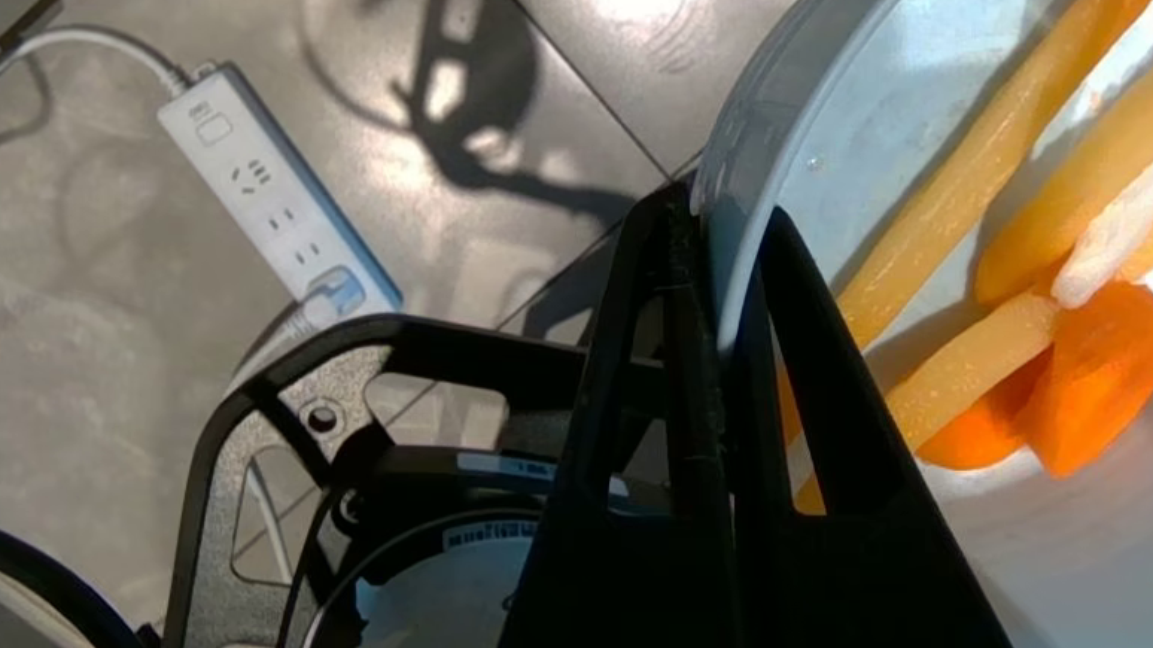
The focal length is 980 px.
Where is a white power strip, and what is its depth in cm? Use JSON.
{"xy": [221, 125], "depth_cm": 64.8}
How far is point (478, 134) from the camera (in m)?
0.70
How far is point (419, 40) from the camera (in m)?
0.68
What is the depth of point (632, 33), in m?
0.69
